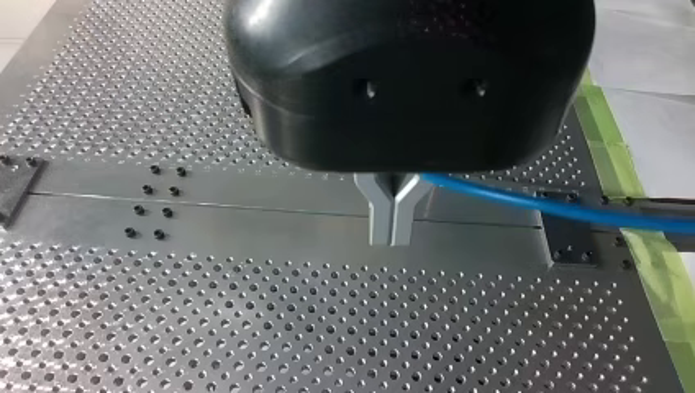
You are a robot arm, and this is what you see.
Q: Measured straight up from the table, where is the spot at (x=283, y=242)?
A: ~0 mm
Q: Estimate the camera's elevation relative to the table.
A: ~443 mm
